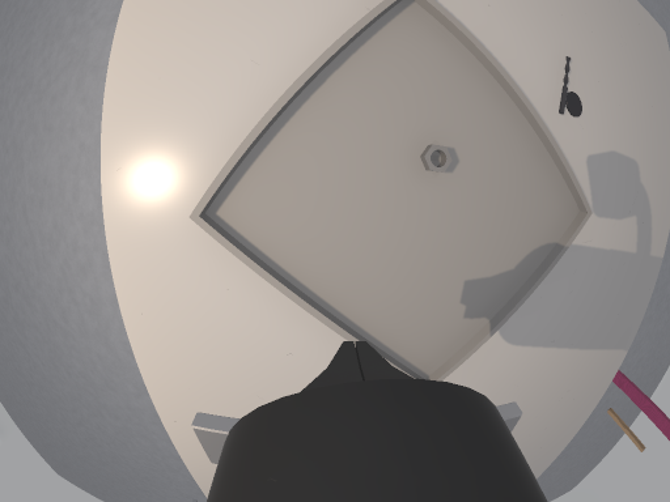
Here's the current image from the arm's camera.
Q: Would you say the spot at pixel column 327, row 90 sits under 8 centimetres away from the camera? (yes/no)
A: no
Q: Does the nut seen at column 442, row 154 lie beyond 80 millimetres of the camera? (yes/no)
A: yes
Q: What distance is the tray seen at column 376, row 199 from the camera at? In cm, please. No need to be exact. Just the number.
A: 17
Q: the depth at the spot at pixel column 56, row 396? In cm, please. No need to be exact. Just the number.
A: 119
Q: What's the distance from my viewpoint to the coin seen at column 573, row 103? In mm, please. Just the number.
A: 149
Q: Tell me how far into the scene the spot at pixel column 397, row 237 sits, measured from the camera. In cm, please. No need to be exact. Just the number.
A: 18
